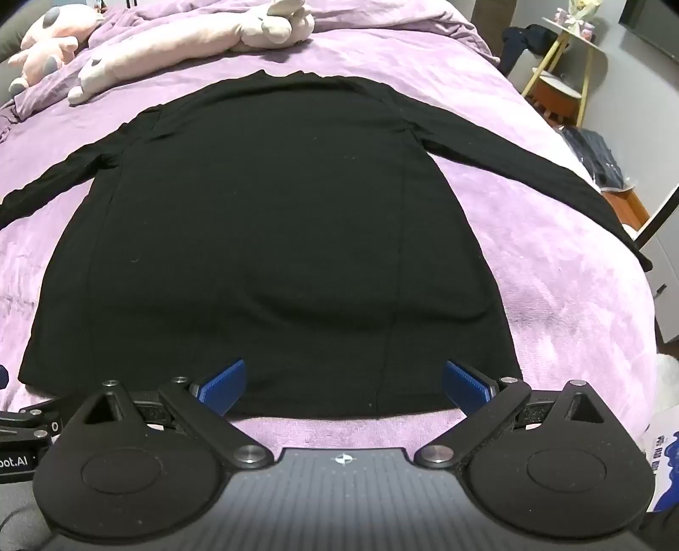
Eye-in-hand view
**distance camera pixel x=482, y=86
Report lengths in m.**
0.52

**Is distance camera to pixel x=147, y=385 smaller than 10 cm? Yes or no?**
No

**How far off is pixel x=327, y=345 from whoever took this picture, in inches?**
9

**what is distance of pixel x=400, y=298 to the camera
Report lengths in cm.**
24

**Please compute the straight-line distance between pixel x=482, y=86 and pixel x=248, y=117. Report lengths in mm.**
484

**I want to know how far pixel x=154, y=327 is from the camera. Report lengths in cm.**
22

